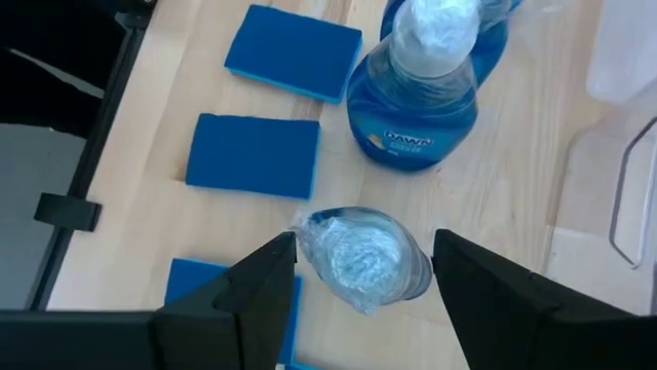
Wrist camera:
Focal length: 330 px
If this photo were rotated a full 360 degrees, would the blue sponge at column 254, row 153 end up to the right or left of the bottle at column 412, row 93? left
To approach the blue sponge from the side away from the bottle at column 412, row 93, do I come in from the right or left, in the camera view? left
Viewing this photo on a small screen that starts at the top and scrolls down, which of the blue sponge or the bottle at column 412, row 93 comes into view first? the bottle
In a camera coordinate system whose z axis points into the scene, would the bottle at column 412, row 93 sit at a lower z than the blue sponge? yes
